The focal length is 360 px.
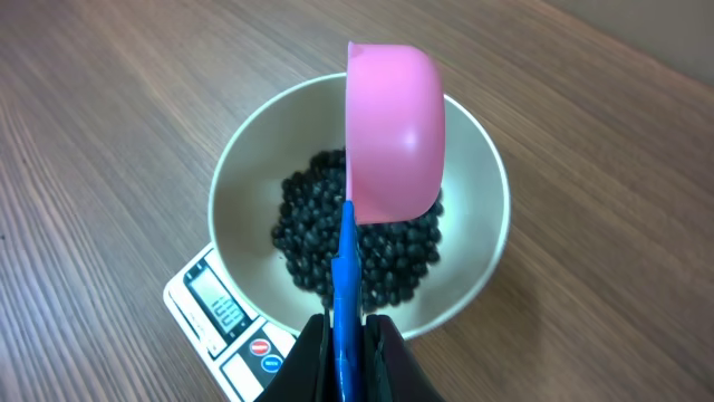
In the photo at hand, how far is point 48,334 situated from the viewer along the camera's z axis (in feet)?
0.955

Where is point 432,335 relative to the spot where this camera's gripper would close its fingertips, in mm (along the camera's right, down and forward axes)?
(58, 64, 170)

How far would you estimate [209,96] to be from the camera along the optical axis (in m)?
0.375

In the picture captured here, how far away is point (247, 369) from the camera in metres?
0.250

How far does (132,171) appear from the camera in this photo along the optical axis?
0.346 metres

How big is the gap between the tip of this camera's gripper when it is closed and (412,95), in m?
0.078

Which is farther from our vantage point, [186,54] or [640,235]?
[186,54]

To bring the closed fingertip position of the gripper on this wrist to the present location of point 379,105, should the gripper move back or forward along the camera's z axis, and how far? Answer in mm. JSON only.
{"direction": "forward", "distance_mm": 26}

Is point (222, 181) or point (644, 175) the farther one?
point (644, 175)

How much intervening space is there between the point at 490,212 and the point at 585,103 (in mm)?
212

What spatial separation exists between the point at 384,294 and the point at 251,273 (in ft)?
0.277

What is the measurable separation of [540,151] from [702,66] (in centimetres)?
17.2

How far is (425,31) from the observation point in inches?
15.18

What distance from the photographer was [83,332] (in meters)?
0.289

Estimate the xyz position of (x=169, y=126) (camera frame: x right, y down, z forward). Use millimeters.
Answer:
(-186, -74, 364)

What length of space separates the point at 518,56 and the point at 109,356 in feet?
1.482

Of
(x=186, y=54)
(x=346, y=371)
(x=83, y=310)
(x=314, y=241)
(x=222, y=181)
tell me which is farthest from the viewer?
(x=186, y=54)

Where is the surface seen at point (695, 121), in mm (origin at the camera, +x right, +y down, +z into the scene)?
(301, -69, 315)

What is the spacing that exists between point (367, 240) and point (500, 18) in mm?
303

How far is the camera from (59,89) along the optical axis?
0.400 m

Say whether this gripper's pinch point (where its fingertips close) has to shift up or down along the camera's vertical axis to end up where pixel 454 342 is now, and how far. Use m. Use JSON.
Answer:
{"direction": "down", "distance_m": 0.068}

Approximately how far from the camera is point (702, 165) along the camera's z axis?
0.978 ft

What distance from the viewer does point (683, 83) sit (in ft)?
1.090

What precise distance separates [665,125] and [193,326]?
42.8 centimetres

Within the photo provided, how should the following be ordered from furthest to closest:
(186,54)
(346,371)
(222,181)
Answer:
(186,54) > (222,181) > (346,371)

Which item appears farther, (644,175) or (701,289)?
(644,175)

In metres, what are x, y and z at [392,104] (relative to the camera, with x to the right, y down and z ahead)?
(0.013, -0.032, 0.121)
